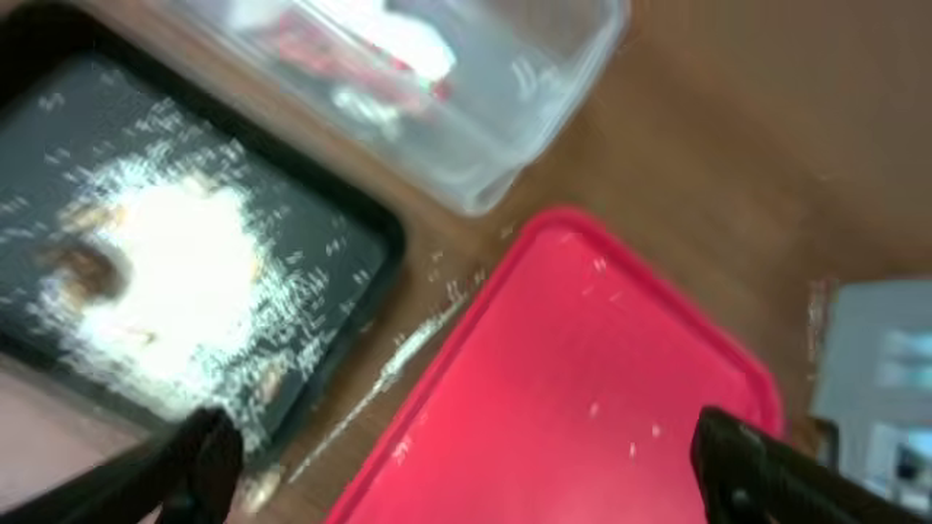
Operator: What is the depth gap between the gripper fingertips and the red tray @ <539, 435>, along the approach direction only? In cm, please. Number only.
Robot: 18.9
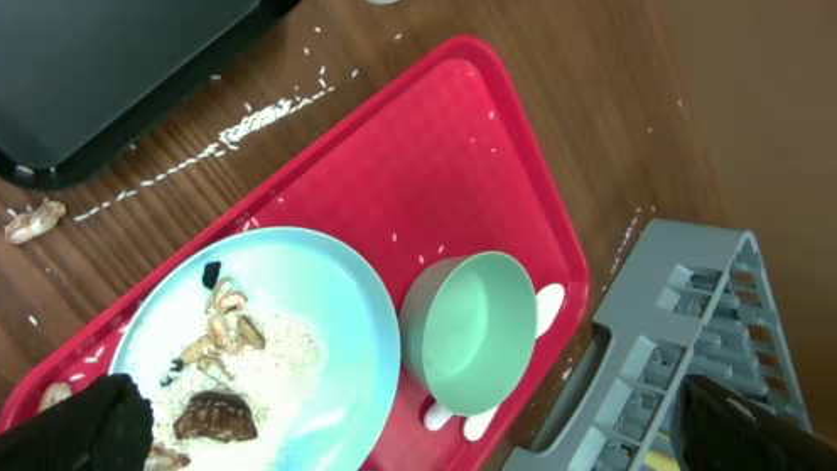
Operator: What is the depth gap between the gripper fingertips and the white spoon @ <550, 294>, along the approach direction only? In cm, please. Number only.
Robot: 34.3
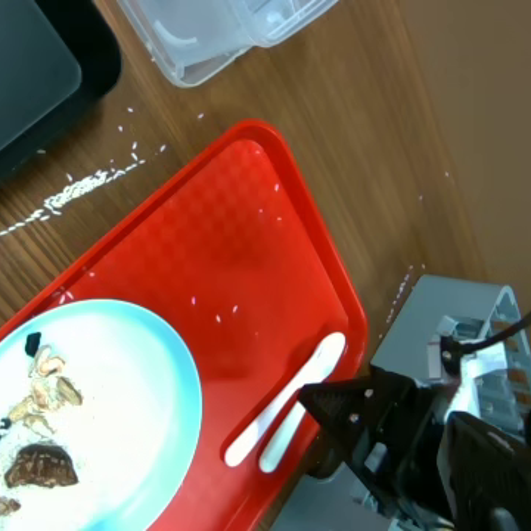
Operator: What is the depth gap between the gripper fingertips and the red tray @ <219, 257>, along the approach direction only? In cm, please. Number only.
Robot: 29.9
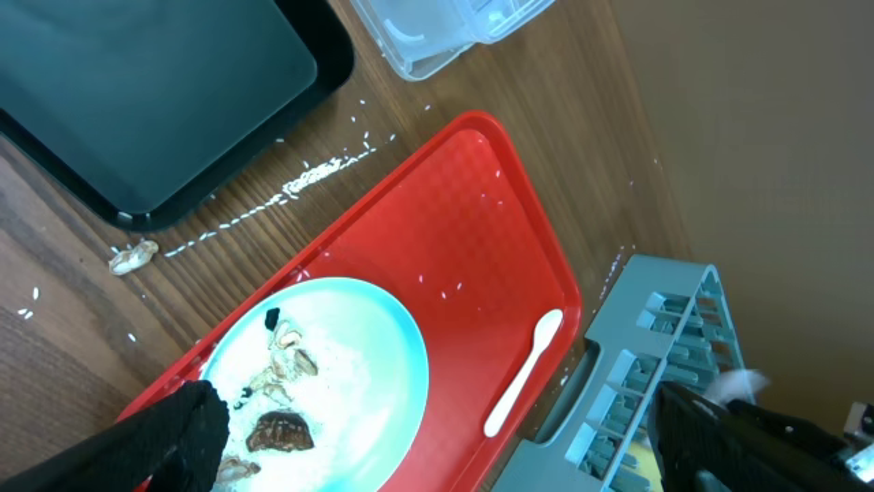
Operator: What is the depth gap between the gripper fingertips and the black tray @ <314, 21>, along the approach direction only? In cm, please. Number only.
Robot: 26.5
